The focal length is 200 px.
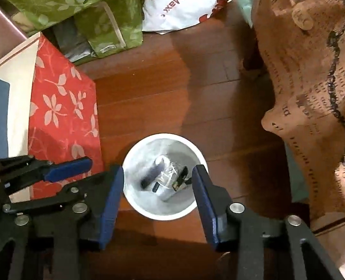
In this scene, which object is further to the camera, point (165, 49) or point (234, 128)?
point (165, 49)

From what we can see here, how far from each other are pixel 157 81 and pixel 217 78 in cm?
20.2

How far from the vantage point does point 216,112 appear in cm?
60.4

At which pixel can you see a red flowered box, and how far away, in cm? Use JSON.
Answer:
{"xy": [59, 109], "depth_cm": 42.4}

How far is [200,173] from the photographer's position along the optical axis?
108 millimetres

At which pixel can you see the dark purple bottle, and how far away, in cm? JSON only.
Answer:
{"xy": [150, 175], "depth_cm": 56.6}

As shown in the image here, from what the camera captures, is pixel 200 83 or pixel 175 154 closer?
pixel 175 154

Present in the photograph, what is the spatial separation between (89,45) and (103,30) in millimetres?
119

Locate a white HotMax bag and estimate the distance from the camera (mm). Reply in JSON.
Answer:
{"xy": [180, 0], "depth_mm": 559}

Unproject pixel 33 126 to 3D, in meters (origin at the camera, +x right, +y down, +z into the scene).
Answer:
(-0.279, -0.021, 0.326)

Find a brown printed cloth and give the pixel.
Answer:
[337, 54]

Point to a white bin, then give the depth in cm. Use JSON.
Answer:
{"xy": [165, 136], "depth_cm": 42.8}

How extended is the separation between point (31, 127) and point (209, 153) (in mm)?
472

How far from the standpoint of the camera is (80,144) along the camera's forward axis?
0.50 metres

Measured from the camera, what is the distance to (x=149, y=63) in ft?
2.20

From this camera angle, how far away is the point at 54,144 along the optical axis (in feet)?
1.27

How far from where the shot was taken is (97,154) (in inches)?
23.45

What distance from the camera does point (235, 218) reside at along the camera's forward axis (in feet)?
0.24

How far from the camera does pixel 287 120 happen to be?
23.0 cm

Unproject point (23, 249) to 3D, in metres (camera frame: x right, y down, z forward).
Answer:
(-0.051, 0.041, 0.047)

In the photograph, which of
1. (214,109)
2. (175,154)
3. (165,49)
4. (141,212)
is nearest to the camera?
(141,212)

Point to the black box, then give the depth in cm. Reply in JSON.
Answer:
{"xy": [181, 178], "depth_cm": 55.9}

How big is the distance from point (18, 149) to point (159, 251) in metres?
0.48
